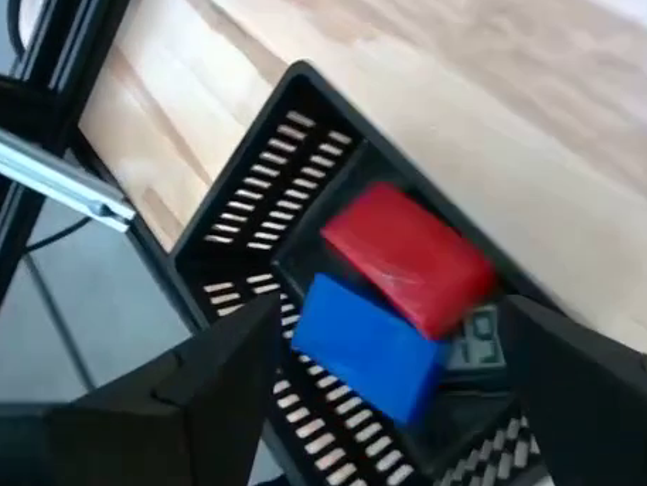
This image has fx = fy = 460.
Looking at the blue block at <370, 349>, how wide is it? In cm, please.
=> 3.6 centimetres
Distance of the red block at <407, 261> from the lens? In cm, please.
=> 17.0 centimetres
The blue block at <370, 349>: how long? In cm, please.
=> 6.2 centimetres
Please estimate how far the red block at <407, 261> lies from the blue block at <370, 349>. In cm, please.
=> 4.0 centimetres
